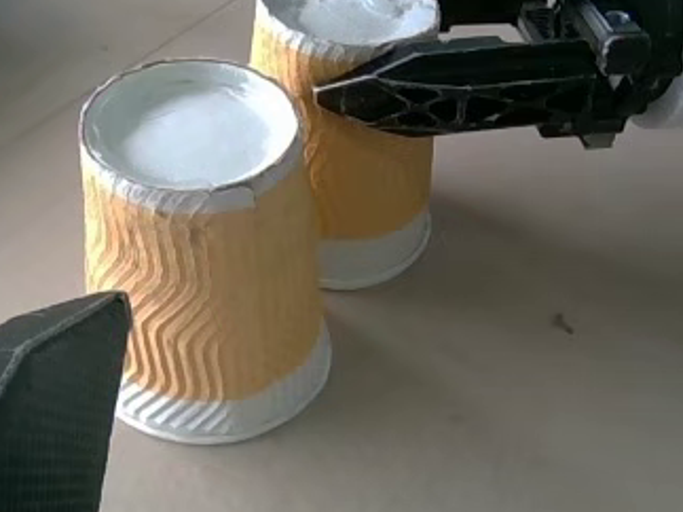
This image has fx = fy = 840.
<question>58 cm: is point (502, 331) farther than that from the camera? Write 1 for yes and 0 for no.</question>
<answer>0</answer>
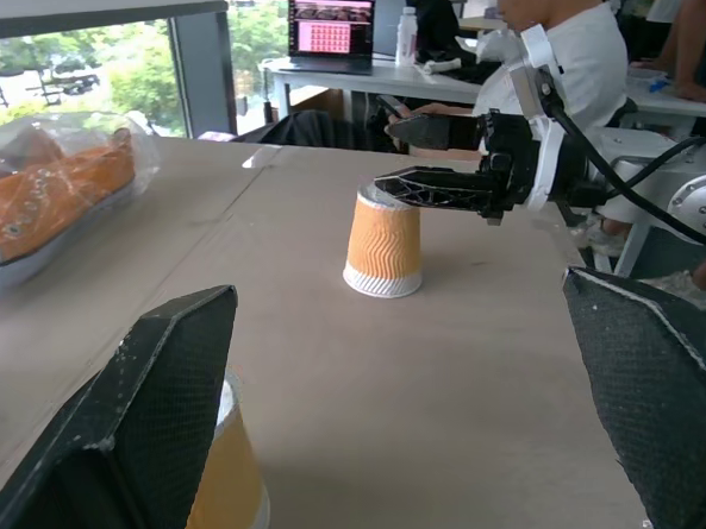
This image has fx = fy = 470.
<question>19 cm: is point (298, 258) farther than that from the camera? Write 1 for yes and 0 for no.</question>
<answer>1</answer>
